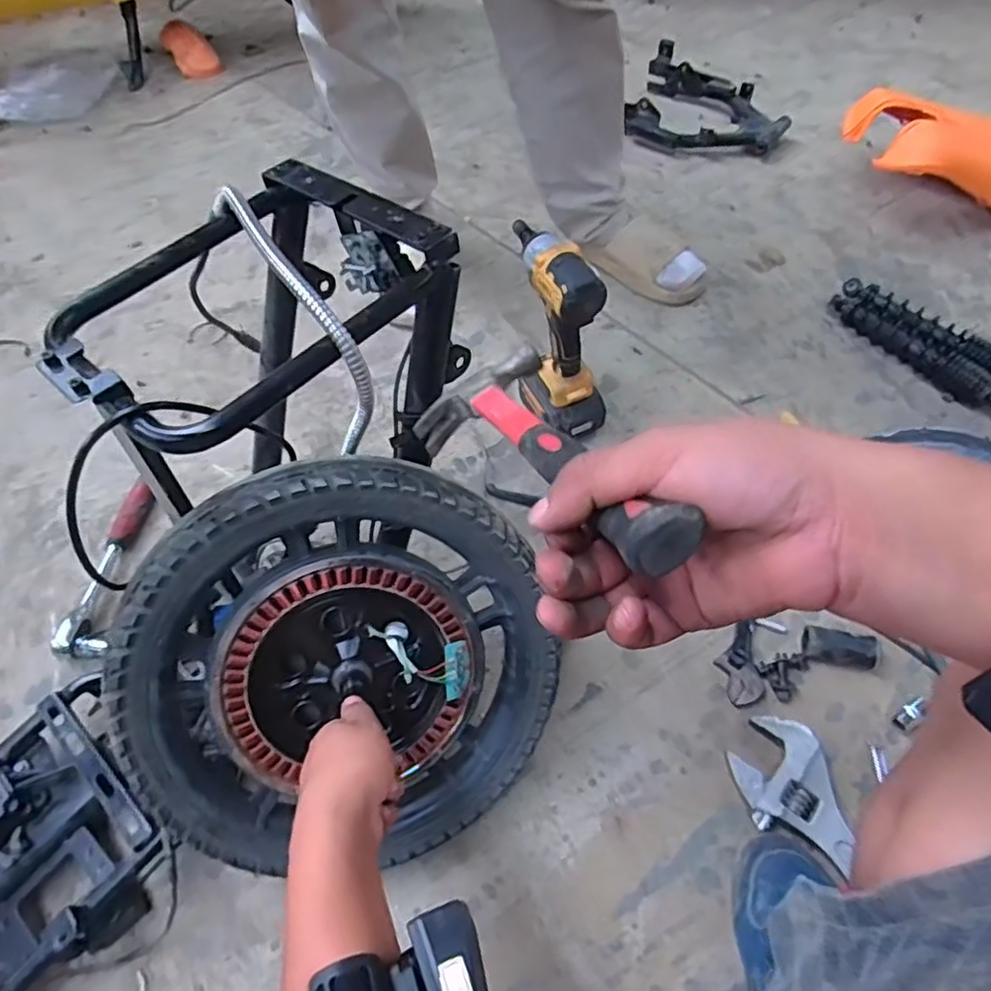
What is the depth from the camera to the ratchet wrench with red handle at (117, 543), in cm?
82.8
